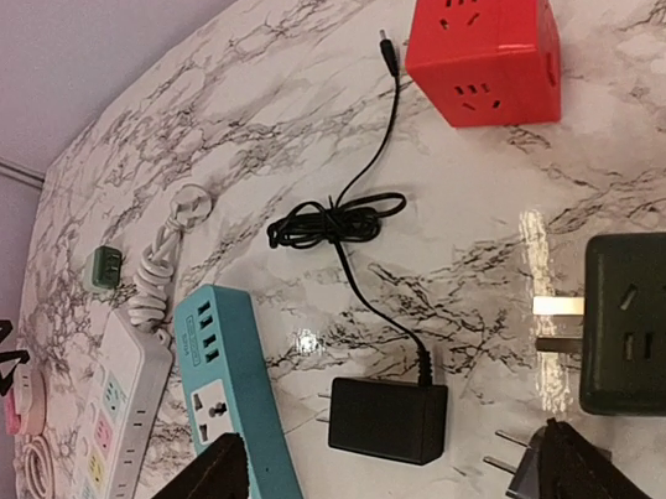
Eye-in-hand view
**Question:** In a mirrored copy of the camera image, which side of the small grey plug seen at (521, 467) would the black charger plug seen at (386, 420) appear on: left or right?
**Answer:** right

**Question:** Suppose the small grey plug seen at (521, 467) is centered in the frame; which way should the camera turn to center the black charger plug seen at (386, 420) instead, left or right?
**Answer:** left

